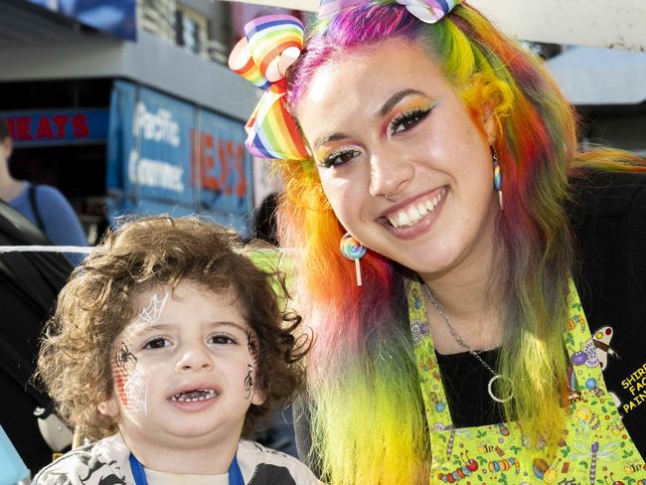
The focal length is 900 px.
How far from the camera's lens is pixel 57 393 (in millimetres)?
1778

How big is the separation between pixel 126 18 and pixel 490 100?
27.5ft

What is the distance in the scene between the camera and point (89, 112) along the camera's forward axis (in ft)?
32.7

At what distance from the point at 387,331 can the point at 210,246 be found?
0.46 m

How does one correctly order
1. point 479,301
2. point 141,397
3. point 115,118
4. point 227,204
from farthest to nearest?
1. point 227,204
2. point 115,118
3. point 479,301
4. point 141,397

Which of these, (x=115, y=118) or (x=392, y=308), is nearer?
(x=392, y=308)

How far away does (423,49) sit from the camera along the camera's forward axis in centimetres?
176

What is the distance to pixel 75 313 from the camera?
173cm

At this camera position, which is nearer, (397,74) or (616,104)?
(397,74)

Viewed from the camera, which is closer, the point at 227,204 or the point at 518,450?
the point at 518,450

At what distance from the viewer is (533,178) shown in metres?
1.81

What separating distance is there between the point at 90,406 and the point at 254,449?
324mm

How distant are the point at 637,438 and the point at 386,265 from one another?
2.17ft

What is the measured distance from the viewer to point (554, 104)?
72.7 inches

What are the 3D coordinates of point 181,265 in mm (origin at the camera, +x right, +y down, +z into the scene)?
(-267, 44, 1686)

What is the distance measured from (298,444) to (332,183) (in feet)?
2.24

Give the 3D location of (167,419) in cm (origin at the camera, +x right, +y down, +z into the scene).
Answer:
(-27, 30, 154)

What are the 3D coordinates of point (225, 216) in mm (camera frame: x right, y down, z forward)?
(-1373, -369, 12562)

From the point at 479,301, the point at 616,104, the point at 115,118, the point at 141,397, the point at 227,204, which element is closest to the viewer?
the point at 141,397

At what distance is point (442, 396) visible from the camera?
1906mm

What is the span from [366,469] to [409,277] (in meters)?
0.44

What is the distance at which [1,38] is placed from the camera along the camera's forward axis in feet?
31.7

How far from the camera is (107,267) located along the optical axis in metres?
1.72
